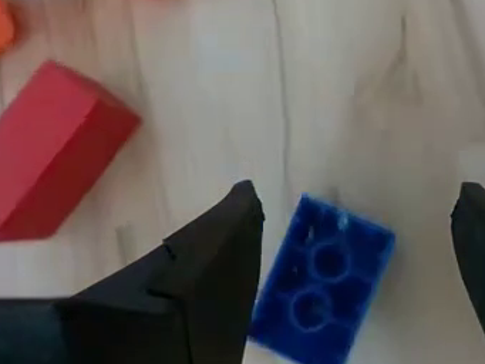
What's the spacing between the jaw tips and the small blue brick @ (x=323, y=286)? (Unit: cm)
Roughly 4.5 centimeters.
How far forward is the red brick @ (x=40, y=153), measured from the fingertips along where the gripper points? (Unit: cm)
Roughly 4.7 centimeters.
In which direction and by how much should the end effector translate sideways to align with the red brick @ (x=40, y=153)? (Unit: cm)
Left 10.4 centimeters.
